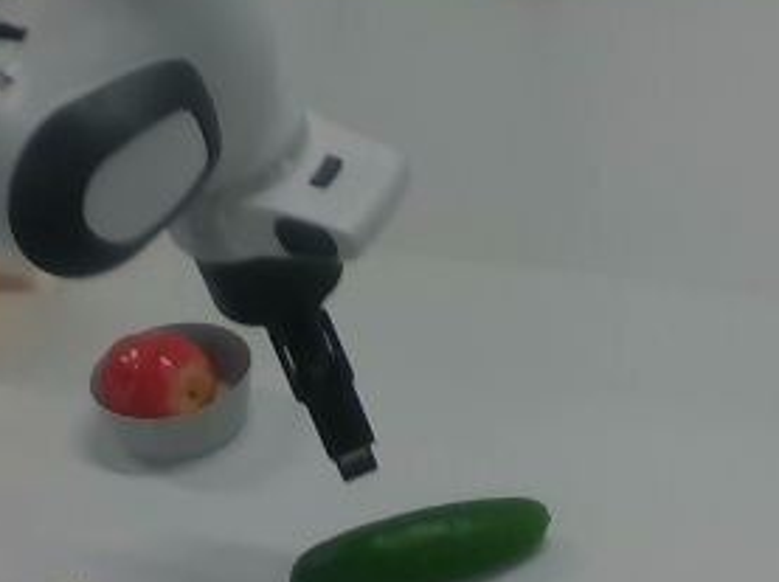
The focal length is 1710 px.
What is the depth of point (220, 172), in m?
0.814
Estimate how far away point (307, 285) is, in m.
0.880
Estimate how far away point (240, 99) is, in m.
0.796
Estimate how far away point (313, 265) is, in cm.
87.7
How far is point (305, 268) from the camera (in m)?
0.874
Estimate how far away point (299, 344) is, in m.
0.901
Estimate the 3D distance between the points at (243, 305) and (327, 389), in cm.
6.2
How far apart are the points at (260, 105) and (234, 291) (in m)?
0.112
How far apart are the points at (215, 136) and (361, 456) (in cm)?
23.0
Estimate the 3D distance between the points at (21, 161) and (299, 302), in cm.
20.5
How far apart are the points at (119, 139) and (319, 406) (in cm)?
21.4
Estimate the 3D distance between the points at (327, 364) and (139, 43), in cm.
21.1
